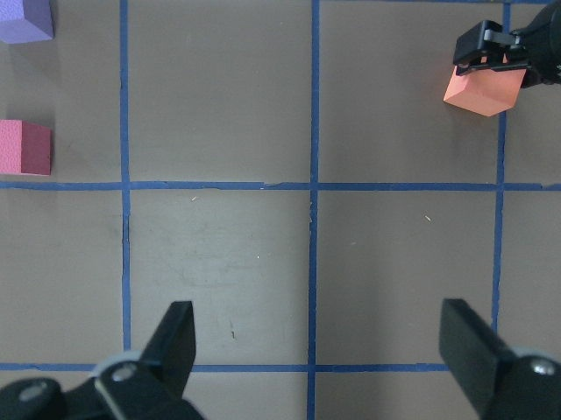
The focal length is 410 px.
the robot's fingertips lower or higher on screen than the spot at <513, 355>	higher
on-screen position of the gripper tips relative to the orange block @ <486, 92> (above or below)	below
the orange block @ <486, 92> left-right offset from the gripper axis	right 20.5 cm
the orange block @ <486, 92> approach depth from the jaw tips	33.5 cm
